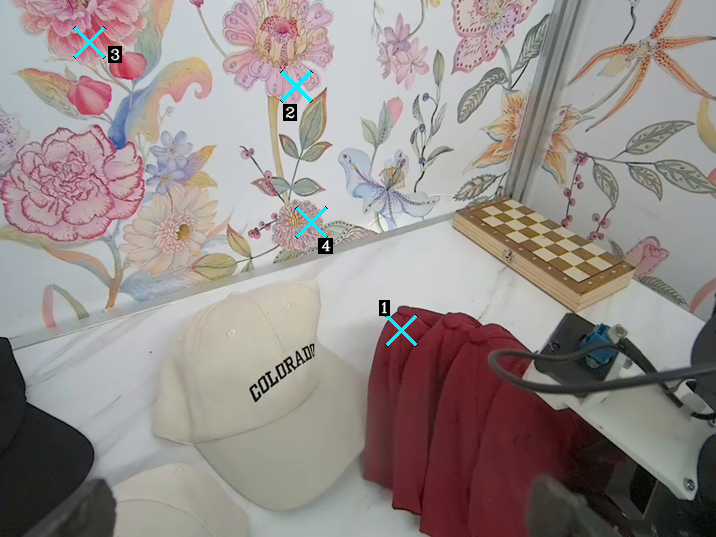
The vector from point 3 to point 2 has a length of 247 millimeters.
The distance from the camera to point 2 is 566 millimeters.
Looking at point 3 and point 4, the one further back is point 4.
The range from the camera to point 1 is 404 millimeters.
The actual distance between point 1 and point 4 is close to 330 millimeters.
